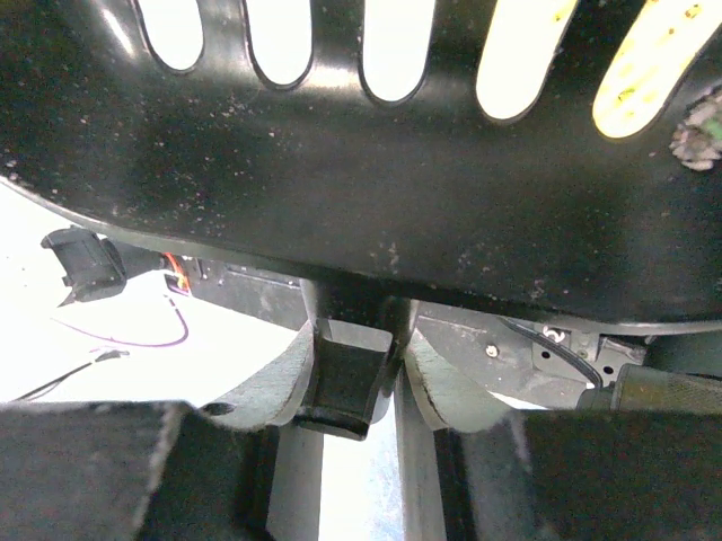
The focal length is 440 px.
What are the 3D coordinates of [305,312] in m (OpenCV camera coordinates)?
(-0.066, 0.042, 0.477)

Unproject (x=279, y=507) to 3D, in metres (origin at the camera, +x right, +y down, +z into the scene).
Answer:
(-0.013, 0.035, 0.065)

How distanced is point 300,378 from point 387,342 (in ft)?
0.09

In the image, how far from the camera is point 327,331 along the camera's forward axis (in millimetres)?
111

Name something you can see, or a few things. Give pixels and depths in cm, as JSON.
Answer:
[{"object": "handle", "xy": [348, 389], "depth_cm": 10.5}]

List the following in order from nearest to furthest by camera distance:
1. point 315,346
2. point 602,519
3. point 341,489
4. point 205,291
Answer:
point 602,519 → point 315,346 → point 341,489 → point 205,291

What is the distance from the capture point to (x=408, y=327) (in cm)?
11.6

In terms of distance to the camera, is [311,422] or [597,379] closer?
[311,422]

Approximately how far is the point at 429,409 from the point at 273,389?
0.03m

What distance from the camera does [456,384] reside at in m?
0.09

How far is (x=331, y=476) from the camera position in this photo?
454 mm

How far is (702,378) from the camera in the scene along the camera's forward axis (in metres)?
0.17

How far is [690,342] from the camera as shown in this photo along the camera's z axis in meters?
0.23

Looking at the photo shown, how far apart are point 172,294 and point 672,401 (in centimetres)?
63.8

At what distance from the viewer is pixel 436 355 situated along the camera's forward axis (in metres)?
0.10

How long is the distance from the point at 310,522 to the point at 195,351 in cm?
64.5

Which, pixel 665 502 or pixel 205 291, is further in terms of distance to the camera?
pixel 205 291

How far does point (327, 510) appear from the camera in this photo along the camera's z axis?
0.42m
